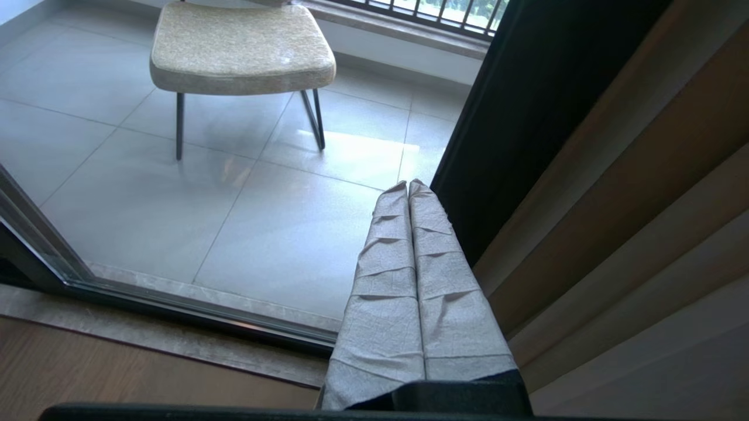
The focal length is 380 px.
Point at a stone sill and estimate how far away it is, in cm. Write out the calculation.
Position in the image: (146, 340)
Edge pixels: (157, 350), (164, 322)
Size in the image = sqrt((164 - 157)^2 + (350 - 322)^2) = 29 px
True size: about 8.3 cm
Distance = focal length * true size / size in the image = 380 * 8.3 / 29 = 108.8 cm
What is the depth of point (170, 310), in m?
1.12
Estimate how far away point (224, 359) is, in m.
1.11
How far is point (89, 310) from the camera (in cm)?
111.7
